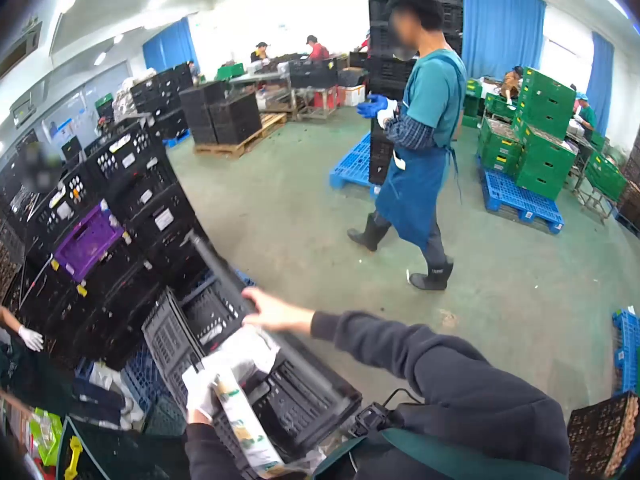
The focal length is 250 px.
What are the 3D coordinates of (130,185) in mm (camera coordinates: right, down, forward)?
(-900, -260, 888)

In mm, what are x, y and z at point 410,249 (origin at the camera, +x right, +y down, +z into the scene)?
(651, 69, 1676)

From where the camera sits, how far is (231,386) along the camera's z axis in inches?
16.87

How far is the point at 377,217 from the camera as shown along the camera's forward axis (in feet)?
4.763

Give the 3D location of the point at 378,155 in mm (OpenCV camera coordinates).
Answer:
(431, -627, 1712)

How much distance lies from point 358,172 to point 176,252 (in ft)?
5.027

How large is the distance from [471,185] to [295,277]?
6.001ft

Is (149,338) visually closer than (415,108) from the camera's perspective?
Yes

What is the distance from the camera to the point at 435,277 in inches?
51.39

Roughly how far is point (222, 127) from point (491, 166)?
284.4 centimetres

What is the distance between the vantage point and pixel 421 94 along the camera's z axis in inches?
24.76

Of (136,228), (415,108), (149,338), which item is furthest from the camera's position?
(136,228)

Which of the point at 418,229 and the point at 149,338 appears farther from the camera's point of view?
the point at 418,229

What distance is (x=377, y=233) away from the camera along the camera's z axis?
5.033ft

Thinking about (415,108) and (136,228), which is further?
(136,228)

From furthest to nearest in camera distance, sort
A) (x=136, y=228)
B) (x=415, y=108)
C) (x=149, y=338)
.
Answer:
(x=136, y=228)
(x=415, y=108)
(x=149, y=338)

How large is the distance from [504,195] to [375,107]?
151.6 centimetres

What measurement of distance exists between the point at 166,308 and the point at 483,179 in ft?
8.132

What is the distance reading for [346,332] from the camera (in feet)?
1.223

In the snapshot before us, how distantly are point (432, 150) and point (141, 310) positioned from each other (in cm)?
169.9

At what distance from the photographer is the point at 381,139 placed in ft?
5.462

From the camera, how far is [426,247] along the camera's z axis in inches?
45.50

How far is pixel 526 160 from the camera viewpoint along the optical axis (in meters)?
1.526
